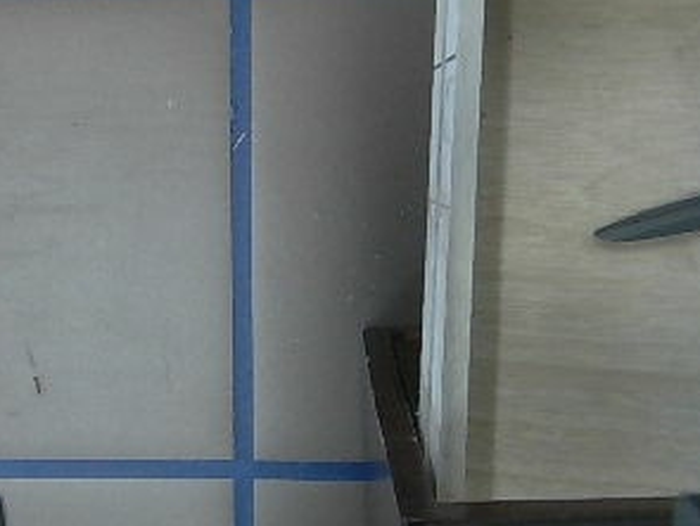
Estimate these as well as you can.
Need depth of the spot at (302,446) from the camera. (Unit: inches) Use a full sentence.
Measured from the camera, the spot at (302,446) is 21.7 inches away.
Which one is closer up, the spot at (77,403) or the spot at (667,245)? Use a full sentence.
Out of the spot at (77,403) and the spot at (667,245), closest to the camera is the spot at (667,245).
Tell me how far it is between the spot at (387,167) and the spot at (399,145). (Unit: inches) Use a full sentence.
A string stretched from the spot at (387,167) to the spot at (399,145) would measure 0.4 inches.
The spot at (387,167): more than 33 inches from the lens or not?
No.
